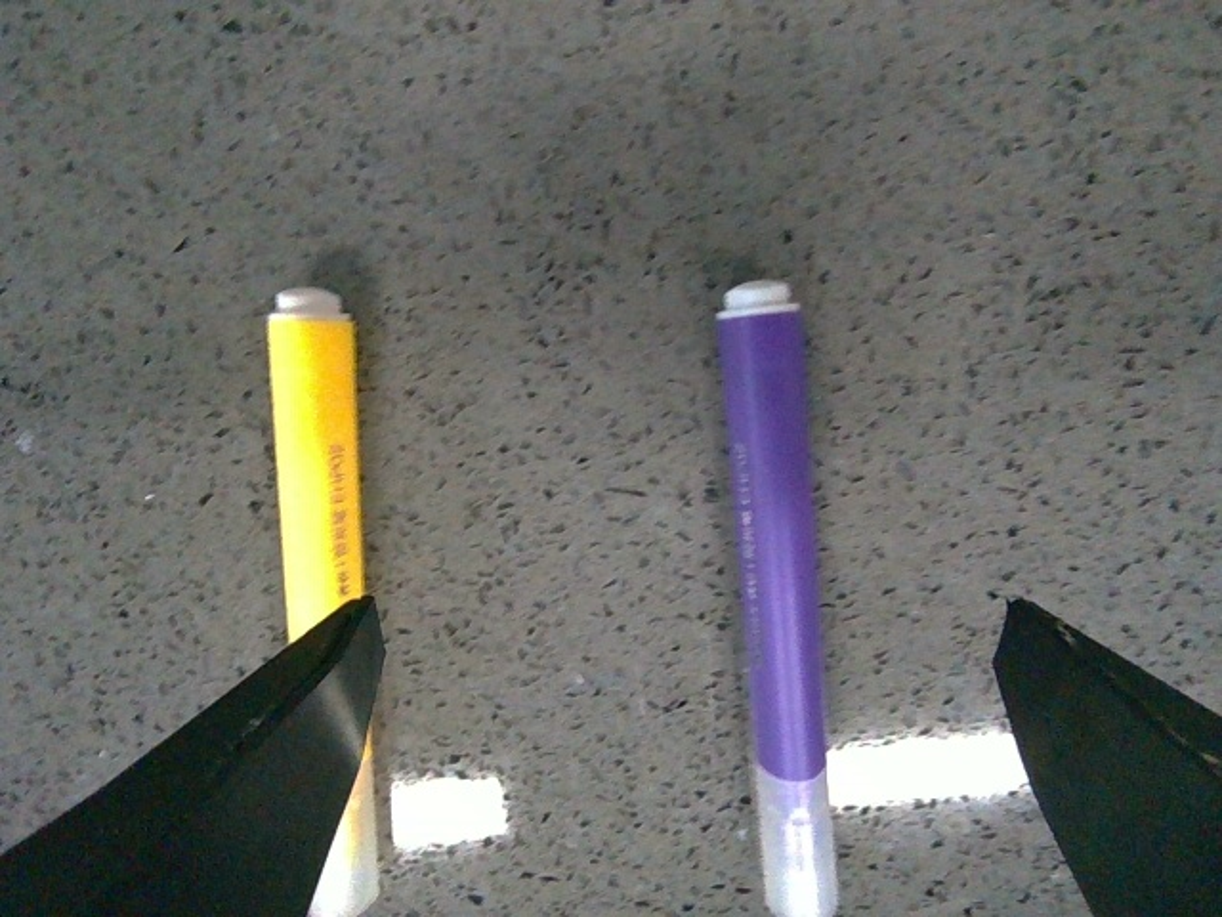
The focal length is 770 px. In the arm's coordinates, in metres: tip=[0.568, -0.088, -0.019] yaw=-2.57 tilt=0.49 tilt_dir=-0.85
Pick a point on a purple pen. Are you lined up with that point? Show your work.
Purple pen: pixel (772, 572)
Going straight down, the gripper lands at: (672, 564)
Offset right in the picture ≈ 0.019 m
Offset up in the picture ≈ 0.001 m
Picture right, in the arm's axes = (cos(yaw), sin(yaw)) = (cos(-2.57), sin(-2.57)) = (-0.841, -0.541)
Picture up, in the arm's axes = (-sin(yaw), cos(yaw)) = (0.541, -0.841)
Move = offset right × picture right + offset up × picture up = 0.019 × (-0.841, -0.541) + 0.001 × (0.541, -0.841) = (-0.015, -0.011) m
New position = tip + move = (0.568, -0.088) + (-0.015, -0.011) = (0.553, -0.099) m
Length of the move = √((-0.015)² + (-0.011)²) = 0.019 m
Lined up (within 0.02 m)? 0.019 < 0.02, so yes
